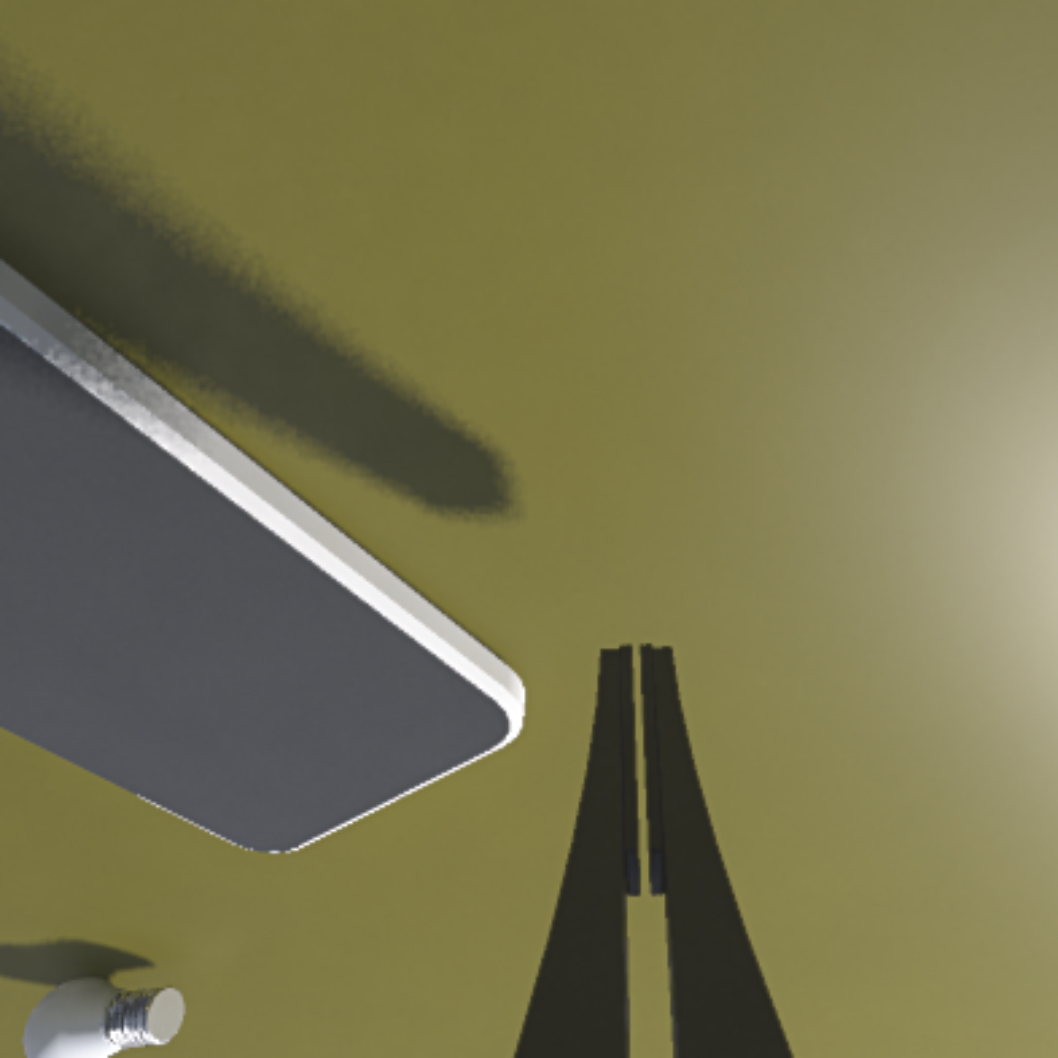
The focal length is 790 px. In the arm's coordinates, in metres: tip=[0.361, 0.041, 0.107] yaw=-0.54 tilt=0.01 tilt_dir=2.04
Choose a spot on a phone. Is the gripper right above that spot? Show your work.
Phone: pixel (60, 523)
Going straight down, the gripper lands at: (634, 582)
Error right in the image: about -0.078 m
Error up in the image: about 0.022 m
Image right, in the arm's axes = (cos(yaw), sin(yaw)) = (cos(-0.54), sin(-0.54)) = (0.858, -0.514)
Image up, in the arm's axes = (-sin(yaw), cos(yaw)) = (0.514, 0.858)
Move = error right * image right + error up * image up = -0.078 * (0.858, -0.514) + 0.022 * (0.514, 0.858) = (-0.056, 0.059) m
Target = tip + move = (0.361, 0.041) + (-0.056, 0.059) = (0.305, 0.100) m
Distance to move = sqrt((-0.056)^2 + 0.059^2) = 0.081 m
Lined up (within 0.02 m)? 0.081 >= 0.02, so no
